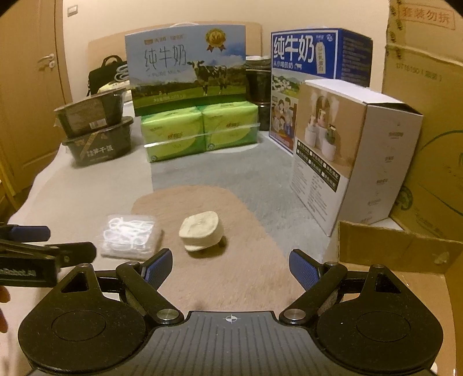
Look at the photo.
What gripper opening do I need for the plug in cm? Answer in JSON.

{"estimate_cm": 5.1}

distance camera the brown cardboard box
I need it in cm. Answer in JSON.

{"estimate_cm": 19.1}

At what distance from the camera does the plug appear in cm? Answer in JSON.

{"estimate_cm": 23.8}

